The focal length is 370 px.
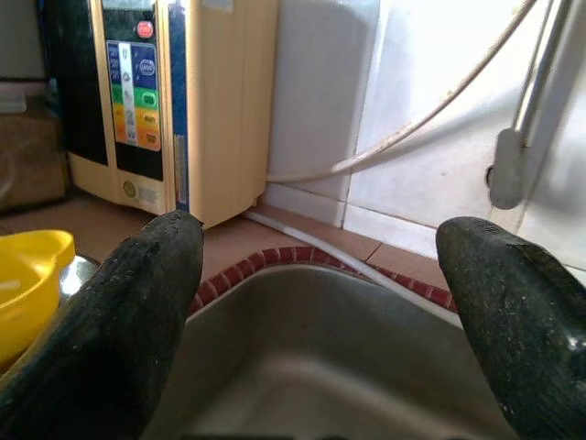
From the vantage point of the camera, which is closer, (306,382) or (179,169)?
(179,169)

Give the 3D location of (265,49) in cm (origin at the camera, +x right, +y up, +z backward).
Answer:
(-2.9, 18.4, -41.0)

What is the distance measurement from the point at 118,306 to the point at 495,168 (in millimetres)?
328

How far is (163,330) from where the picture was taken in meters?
0.070

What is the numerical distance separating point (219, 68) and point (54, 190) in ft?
0.868

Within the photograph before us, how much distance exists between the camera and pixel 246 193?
44.1cm

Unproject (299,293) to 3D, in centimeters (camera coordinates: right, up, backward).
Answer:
(0.9, -8.9, -40.6)

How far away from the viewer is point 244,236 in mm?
430

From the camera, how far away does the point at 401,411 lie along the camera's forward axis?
15.29 inches

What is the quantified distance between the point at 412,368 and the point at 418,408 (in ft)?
0.153

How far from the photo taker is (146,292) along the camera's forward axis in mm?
66

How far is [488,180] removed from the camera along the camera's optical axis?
376mm

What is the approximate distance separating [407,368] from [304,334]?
0.382ft

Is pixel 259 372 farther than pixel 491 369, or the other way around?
pixel 259 372

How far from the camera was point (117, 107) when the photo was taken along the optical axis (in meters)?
0.378

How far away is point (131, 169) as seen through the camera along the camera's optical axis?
1.293ft

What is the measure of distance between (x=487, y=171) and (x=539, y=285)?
0.352 meters

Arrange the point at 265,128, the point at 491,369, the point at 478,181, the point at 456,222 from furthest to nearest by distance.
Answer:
the point at 265,128, the point at 478,181, the point at 456,222, the point at 491,369

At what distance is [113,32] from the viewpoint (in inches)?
13.85

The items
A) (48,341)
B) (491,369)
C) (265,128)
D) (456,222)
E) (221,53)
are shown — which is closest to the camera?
(48,341)

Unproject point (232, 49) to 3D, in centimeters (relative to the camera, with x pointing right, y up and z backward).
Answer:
(-5.7, 15.7, -34.9)

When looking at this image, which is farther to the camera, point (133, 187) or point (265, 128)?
point (265, 128)

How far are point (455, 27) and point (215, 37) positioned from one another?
23.2cm
